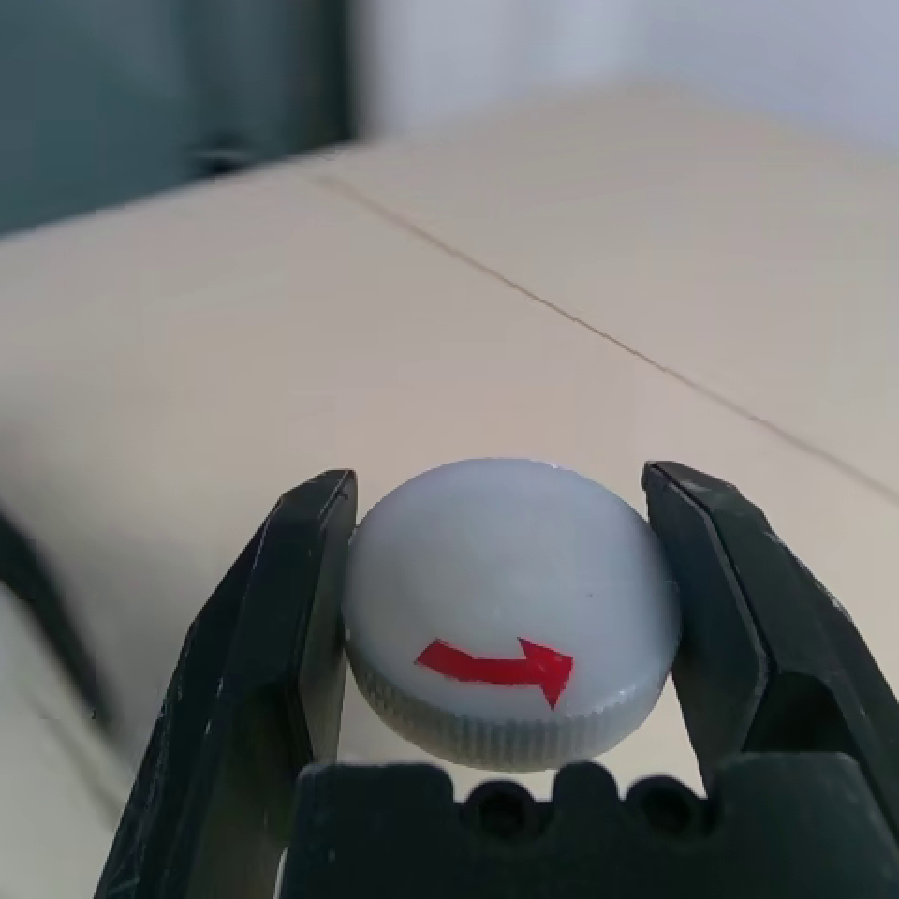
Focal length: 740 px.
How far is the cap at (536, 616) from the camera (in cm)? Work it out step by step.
Real size ≈ 4.9 cm
Opposite edges: (343, 616), (678, 616)
Size in the image = 678 - 343 = 335 px
Distance from the camera = focal length * real size / size in the image = 740 * 4.9 / 335 = 10.8 cm
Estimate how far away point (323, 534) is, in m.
0.102
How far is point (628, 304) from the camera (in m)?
0.618
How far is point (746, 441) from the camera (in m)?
0.479
